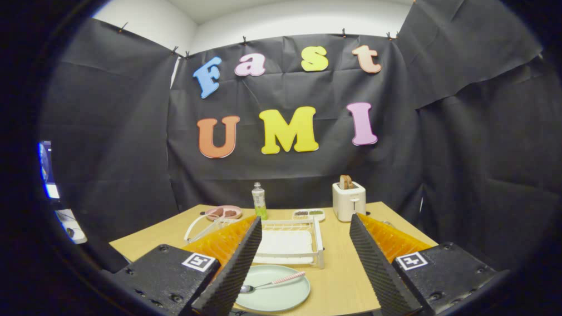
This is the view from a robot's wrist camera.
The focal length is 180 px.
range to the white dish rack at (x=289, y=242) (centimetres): 56.1
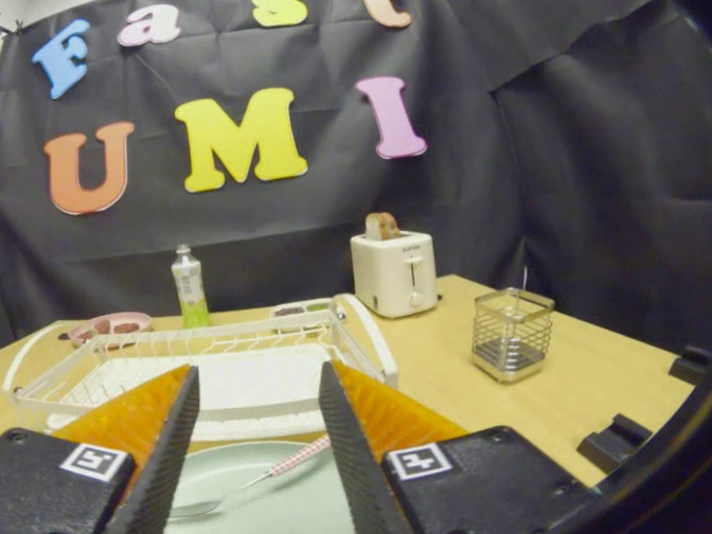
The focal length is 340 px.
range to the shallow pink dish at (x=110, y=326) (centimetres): 64.5
